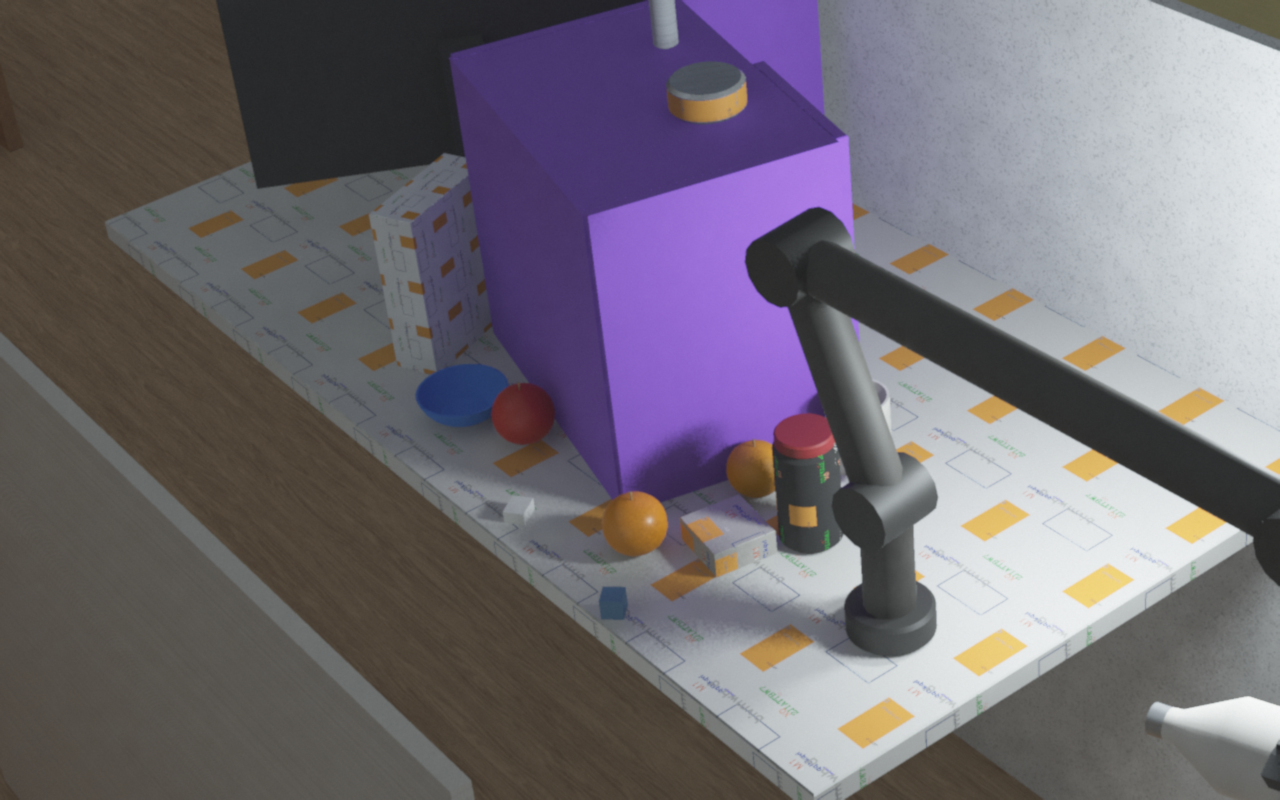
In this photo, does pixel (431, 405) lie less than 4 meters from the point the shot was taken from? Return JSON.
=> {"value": true}
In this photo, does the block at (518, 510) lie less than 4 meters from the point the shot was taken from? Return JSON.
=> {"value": true}
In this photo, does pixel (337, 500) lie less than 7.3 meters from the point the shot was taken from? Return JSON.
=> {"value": true}
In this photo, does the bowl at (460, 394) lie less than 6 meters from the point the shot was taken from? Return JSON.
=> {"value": true}
